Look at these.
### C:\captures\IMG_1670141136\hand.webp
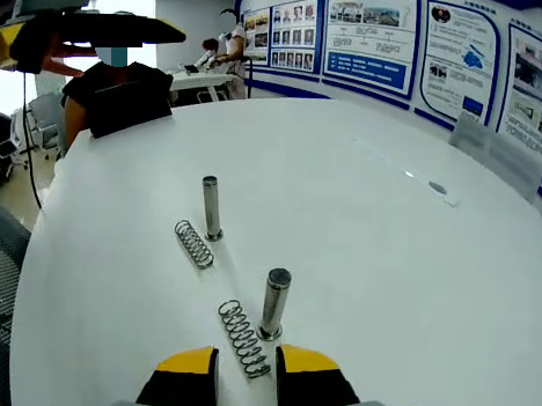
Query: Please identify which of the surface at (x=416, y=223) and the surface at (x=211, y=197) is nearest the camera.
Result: From the camera's viewpoint, the closer of the surface at (x=416, y=223) and the surface at (x=211, y=197) is the surface at (x=211, y=197).
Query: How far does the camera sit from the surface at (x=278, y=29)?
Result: The camera sees the surface at (x=278, y=29) at a depth of 2954 mm.
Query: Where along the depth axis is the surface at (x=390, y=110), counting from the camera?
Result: The surface at (x=390, y=110) lies at roughly 2052 mm from the camera.
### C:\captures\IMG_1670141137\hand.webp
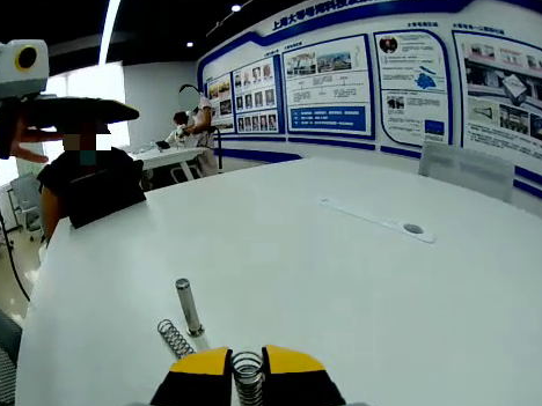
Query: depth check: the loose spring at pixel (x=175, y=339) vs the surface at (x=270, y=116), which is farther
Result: Of the pair the loose spring at pixel (x=175, y=339) and the surface at (x=270, y=116), the one farther out is the surface at (x=270, y=116).
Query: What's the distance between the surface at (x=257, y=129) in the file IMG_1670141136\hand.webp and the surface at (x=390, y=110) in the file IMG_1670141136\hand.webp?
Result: Taking depth into account, the surface at (x=257, y=129) in the file IMG_1670141136\hand.webp and the surface at (x=390, y=110) in the file IMG_1670141136\hand.webp are 2089 mm apart.
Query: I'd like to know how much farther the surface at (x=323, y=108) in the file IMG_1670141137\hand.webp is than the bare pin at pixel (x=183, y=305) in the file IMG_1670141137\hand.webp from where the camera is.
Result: The surface at (x=323, y=108) in the file IMG_1670141137\hand.webp is more remote from the camera than the bare pin at pixel (x=183, y=305) in the file IMG_1670141137\hand.webp by 2289 mm.
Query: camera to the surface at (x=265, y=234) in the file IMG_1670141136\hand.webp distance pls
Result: Along the camera's viewing axis, the surface at (x=265, y=234) in the file IMG_1670141136\hand.webp is 220 mm out.
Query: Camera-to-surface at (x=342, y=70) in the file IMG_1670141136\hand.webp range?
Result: In camera coordinates, the surface at (x=342, y=70) in the file IMG_1670141136\hand.webp has a depth of 2374 mm.
